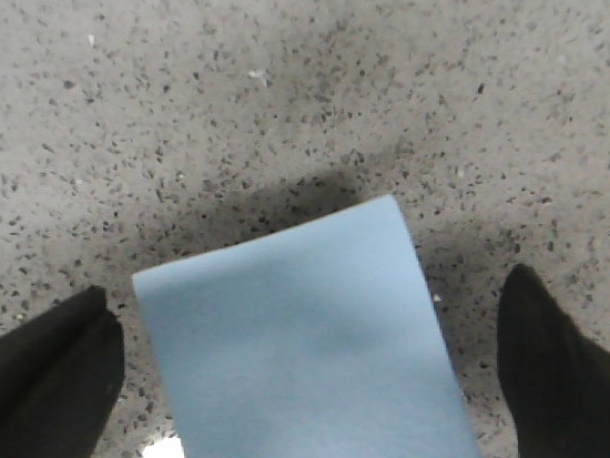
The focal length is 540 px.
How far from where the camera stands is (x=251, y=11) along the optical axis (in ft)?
0.591

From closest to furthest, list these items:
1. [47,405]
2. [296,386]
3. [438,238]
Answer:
1. [47,405]
2. [296,386]
3. [438,238]

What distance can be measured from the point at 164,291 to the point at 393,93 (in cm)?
10.3

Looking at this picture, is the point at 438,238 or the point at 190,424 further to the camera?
the point at 438,238

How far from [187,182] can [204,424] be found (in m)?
0.086

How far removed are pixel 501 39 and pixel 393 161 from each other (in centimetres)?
5.5

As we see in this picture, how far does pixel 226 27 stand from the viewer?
18.0 cm

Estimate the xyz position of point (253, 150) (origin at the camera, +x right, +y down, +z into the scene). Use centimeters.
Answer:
(-1.7, -2.6, 17.7)

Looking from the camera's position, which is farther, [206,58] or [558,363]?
[206,58]

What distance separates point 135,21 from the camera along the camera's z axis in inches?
7.12

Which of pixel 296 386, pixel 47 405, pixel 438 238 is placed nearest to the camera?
pixel 47 405

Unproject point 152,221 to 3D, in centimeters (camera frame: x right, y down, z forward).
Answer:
(-4.9, -0.3, 17.6)

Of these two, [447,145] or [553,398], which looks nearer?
[553,398]

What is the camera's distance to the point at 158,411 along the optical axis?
0.565 feet

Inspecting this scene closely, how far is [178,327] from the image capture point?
11.3 cm

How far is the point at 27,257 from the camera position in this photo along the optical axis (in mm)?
176

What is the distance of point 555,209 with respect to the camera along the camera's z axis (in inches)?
6.81

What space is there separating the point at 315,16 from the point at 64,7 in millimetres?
83

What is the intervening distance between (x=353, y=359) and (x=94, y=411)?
0.161ft

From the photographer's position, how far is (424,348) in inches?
4.40

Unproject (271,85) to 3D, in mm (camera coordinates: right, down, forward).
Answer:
(-11, -47, 178)

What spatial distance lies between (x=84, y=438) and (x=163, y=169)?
4.14 inches

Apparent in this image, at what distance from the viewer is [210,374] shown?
0.370 feet
